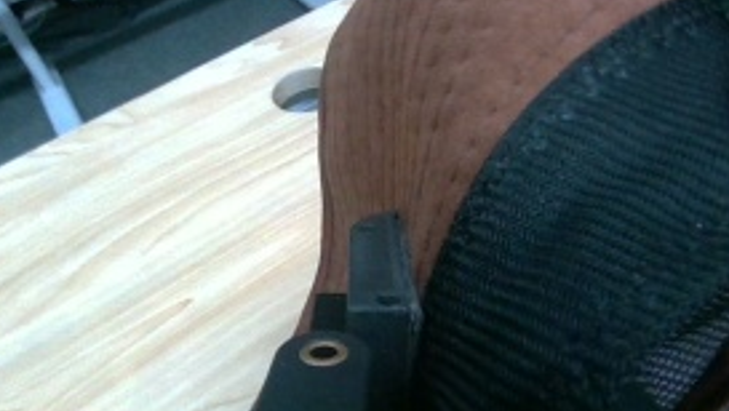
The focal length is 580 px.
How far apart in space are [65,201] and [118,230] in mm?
51

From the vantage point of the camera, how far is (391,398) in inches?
3.23

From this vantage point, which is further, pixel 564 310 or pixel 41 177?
pixel 41 177

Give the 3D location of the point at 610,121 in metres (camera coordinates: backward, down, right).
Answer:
(-0.077, -0.011, 0.032)

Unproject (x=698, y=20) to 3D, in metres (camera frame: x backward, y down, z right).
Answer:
(-0.081, -0.025, 0.046)

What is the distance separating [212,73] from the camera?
0.431 metres

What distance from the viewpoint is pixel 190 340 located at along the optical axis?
10.93 inches

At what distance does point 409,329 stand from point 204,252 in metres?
0.252

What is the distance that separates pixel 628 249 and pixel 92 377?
27.0 cm

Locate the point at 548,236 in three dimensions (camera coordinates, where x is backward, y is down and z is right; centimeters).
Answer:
(-7.3, 0.4, 2.3)

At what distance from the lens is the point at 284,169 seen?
0.352 metres

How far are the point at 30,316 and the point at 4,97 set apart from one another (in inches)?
59.34

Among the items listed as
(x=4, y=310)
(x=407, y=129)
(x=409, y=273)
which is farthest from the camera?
(x=4, y=310)

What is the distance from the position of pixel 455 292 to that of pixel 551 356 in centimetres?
1.7

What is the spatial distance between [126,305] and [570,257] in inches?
10.84

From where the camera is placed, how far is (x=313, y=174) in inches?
13.55

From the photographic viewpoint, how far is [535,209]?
0.246 ft

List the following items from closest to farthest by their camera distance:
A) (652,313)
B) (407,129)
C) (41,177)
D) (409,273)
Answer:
(652,313), (409,273), (407,129), (41,177)

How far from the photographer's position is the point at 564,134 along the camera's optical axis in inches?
3.04

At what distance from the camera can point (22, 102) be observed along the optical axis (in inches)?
59.60

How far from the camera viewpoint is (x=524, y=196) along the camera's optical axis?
0.076 m

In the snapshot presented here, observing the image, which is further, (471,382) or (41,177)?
(41,177)

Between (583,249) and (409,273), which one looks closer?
(583,249)
